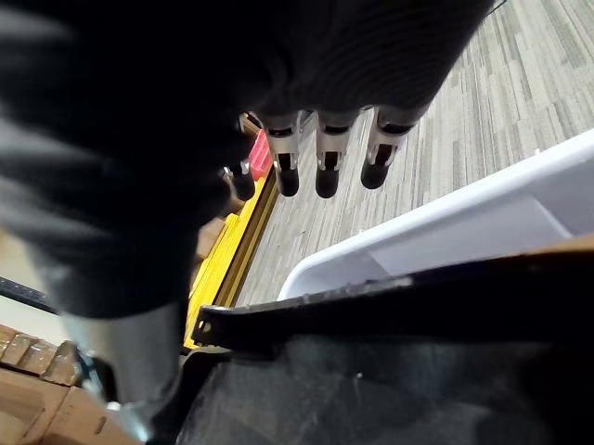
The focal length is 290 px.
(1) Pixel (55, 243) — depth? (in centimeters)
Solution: Around 6 centimeters.
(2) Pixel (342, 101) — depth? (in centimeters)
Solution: Around 8 centimeters.
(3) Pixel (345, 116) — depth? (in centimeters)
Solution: Around 11 centimeters.
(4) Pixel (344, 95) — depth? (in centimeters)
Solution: Around 8 centimeters.
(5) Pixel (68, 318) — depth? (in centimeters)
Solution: Around 8 centimeters.
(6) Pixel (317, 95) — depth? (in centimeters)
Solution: Around 8 centimeters.
